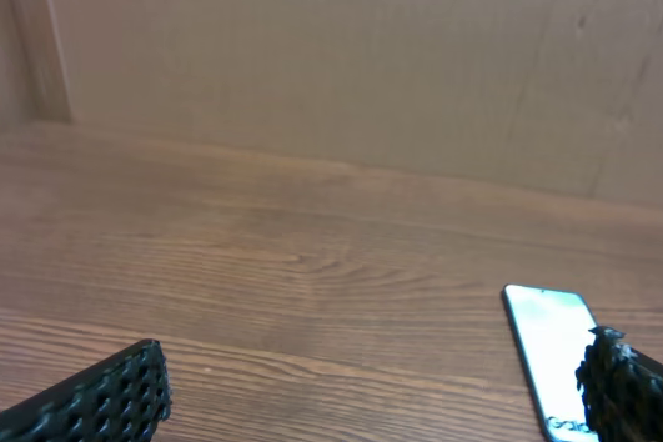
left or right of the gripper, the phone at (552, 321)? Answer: right
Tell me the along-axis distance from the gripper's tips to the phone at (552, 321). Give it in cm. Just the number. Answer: 20.7
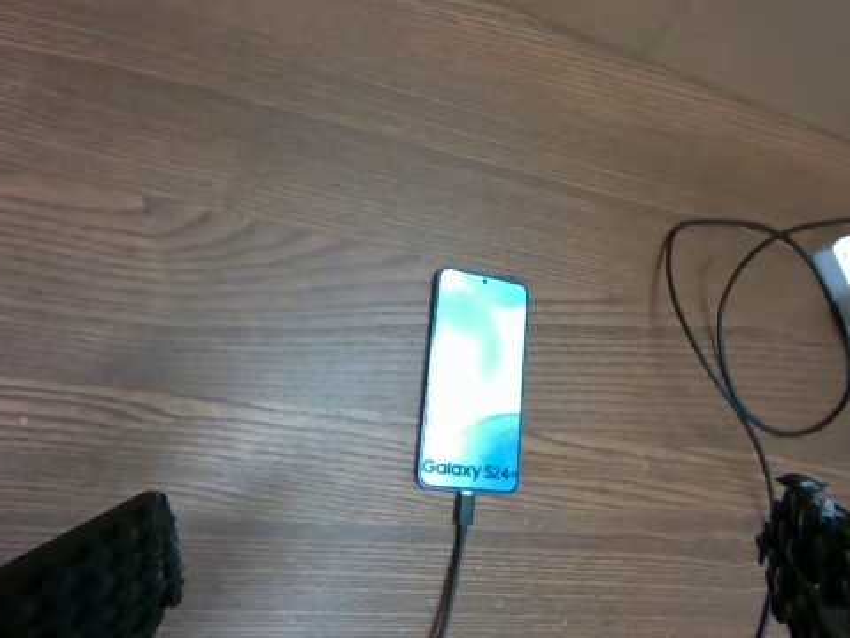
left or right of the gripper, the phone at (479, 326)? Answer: right
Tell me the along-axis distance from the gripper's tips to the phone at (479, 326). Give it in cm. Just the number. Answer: 31.2
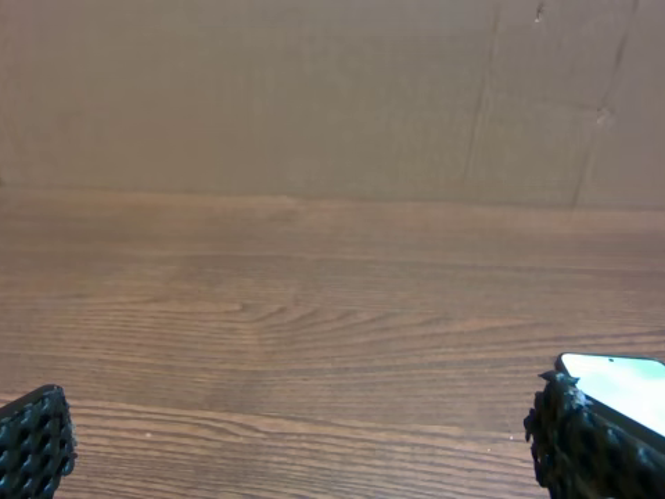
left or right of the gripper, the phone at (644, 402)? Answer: right
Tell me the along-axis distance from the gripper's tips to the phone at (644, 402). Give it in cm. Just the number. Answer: 15.1
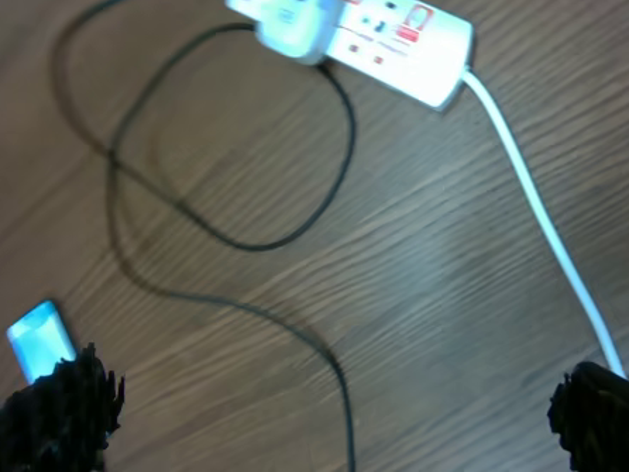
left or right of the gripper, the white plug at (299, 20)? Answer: left
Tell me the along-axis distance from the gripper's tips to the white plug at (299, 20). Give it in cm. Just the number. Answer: 28.4
